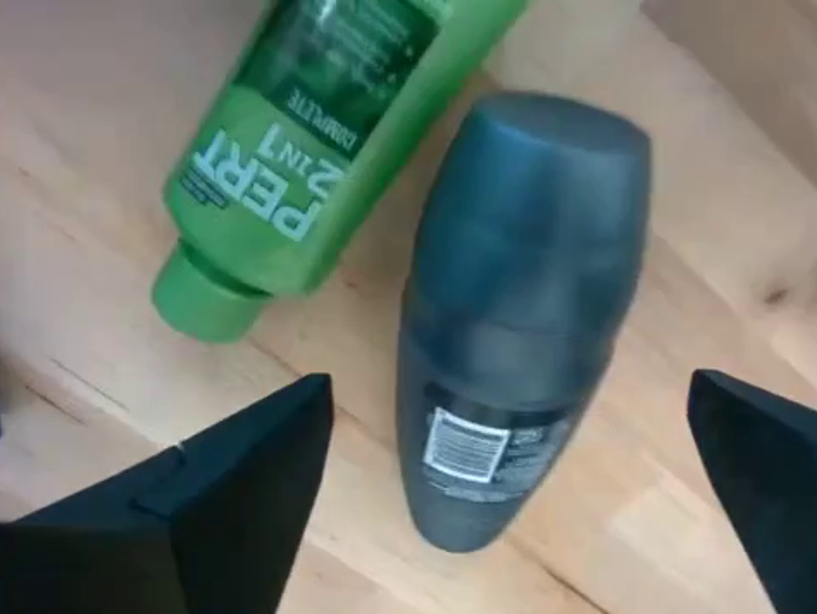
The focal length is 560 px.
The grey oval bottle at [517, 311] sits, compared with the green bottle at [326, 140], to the right in the photo.
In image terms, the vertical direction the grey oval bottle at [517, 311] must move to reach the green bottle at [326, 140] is up.
